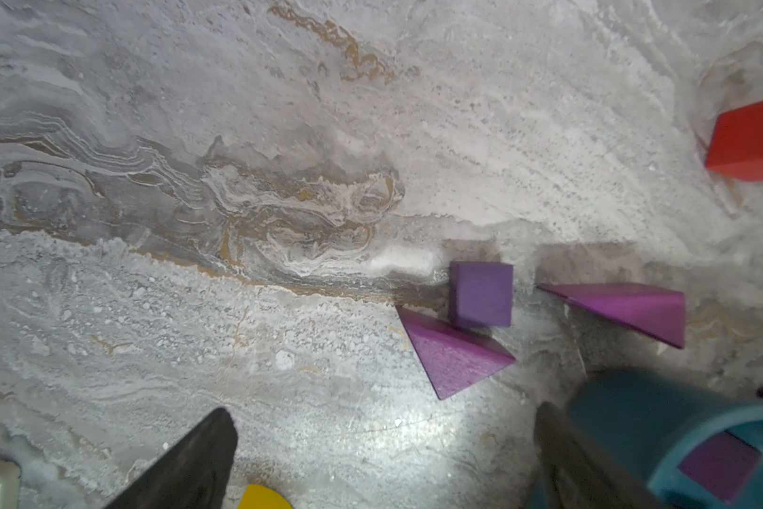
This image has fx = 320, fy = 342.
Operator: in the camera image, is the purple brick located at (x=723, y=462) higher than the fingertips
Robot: No.
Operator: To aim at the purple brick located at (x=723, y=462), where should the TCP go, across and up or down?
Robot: Jog 0.170 m to the right and 0.076 m down.
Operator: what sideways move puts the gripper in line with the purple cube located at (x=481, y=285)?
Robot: Approximately 0.048 m to the right.
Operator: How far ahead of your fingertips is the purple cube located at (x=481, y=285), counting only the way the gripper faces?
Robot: 0.069 m forward.
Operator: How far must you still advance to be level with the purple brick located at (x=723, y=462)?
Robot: The purple brick located at (x=723, y=462) is 0.032 m ahead.
